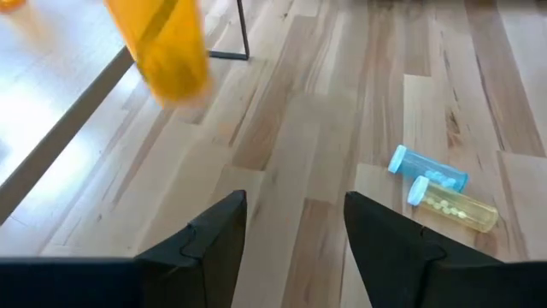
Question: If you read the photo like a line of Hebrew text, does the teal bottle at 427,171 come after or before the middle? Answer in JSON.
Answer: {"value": "before"}

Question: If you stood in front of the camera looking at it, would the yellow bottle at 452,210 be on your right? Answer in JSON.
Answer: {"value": "no"}

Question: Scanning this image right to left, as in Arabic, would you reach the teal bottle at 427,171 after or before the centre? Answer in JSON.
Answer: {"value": "before"}

